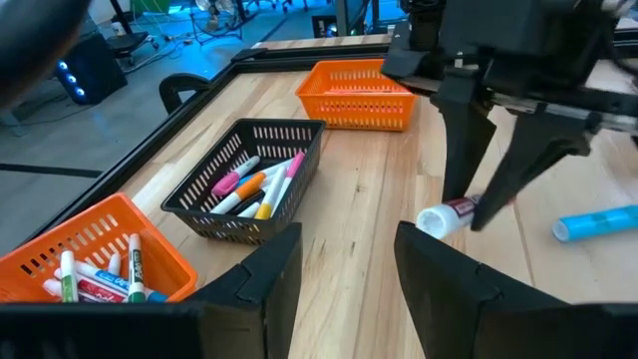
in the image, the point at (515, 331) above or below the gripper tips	Below
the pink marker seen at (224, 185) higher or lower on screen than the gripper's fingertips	Higher
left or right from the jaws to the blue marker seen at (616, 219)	Right
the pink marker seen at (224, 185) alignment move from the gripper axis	Left 0.11m, then down 0.06m
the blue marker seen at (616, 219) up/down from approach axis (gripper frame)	Down 0.06m
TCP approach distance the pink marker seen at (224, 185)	0.22m
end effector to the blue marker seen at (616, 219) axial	0.13m
